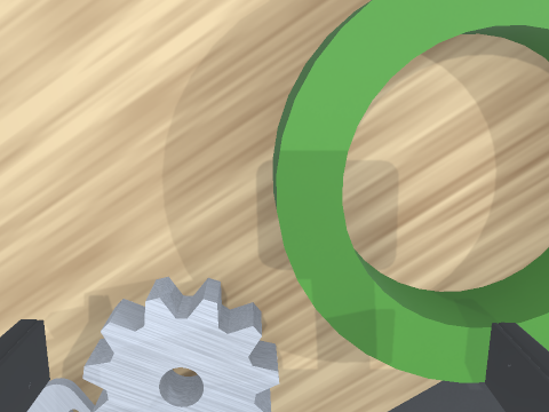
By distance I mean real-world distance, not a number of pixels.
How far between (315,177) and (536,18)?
0.203ft

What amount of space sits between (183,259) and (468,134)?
0.091 metres

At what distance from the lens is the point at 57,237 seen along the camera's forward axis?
0.153m

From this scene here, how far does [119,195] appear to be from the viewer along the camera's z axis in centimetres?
15.0

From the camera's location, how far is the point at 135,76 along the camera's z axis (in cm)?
14.3

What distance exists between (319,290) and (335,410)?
2.31 inches

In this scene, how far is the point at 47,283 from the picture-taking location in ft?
0.512

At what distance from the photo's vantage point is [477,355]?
0.461 ft

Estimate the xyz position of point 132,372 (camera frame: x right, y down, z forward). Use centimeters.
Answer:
(-4.1, 4.8, 14.7)

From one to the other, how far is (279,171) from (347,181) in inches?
1.29

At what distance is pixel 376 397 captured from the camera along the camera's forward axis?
17.0 cm

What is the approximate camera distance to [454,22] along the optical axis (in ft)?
0.393

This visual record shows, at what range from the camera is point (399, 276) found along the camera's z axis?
16.0 centimetres

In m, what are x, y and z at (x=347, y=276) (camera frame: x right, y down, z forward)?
(0.019, 0.018, 0.133)

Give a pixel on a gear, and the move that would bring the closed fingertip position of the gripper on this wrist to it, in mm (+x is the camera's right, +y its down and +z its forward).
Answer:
(187,345), offset (-23, 6, 26)
